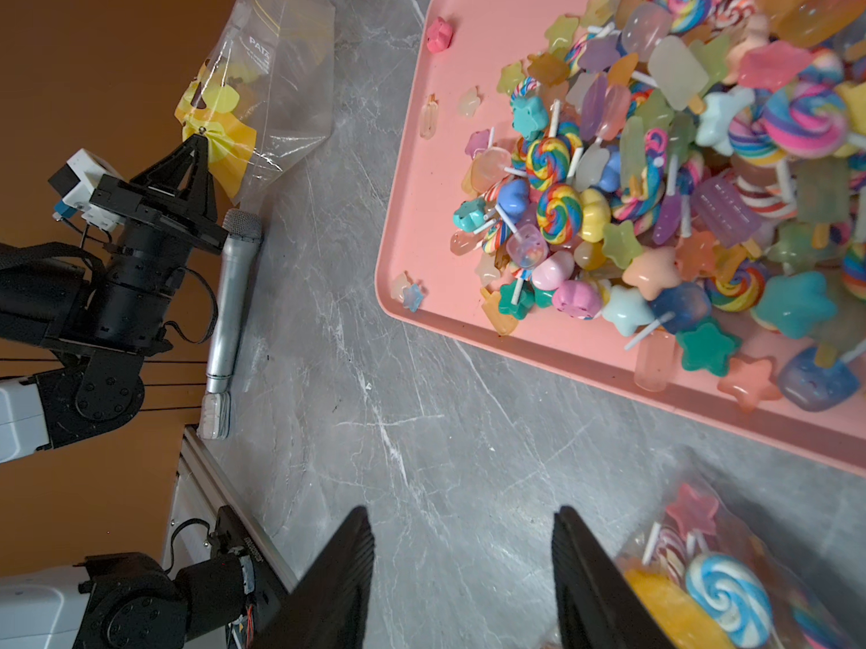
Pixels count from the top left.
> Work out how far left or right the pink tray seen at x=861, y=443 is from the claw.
Right by 147 mm.
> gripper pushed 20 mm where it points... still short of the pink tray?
Yes.
